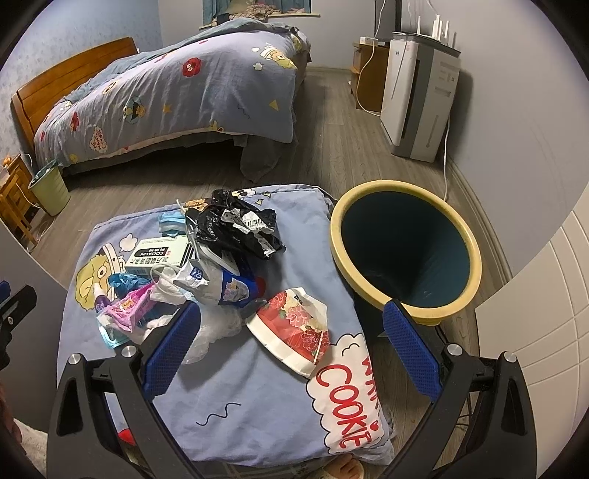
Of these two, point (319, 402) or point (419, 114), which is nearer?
point (319, 402)

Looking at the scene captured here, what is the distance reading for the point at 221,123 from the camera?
637 mm

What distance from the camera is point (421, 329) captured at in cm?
7.7

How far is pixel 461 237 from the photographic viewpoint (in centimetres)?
31.7

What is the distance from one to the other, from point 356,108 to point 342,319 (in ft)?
5.082

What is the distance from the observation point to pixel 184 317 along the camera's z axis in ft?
0.296

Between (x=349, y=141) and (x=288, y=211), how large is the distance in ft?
2.735

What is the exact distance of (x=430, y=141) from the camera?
0.838m

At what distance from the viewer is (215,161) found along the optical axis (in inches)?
36.20

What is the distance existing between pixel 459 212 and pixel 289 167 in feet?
2.339

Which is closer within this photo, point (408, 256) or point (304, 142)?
point (408, 256)

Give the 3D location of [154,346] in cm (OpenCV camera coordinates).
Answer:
(-5.2, 4.0, 6.7)

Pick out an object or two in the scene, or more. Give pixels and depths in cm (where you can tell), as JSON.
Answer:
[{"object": "black plastic bag", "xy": [236, 225], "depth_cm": 24.4}, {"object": "bed", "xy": [177, 92], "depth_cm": 59.7}, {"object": "crumpled clear plastic bag", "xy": [214, 328]}, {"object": "red floral paper packet", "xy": [295, 328], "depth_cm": 23.6}, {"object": "silver-and-blue foil pouch", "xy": [225, 284], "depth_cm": 22.4}, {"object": "yellow-rimmed bin", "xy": [405, 251], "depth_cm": 45.7}]

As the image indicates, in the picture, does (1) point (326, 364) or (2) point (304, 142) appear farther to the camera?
(2) point (304, 142)

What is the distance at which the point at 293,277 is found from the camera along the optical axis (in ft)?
0.976

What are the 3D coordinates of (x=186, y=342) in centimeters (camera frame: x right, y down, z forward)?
(-4.8, 4.6, 8.8)

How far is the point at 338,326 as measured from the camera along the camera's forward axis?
25.4cm

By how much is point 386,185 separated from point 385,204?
3.7 centimetres
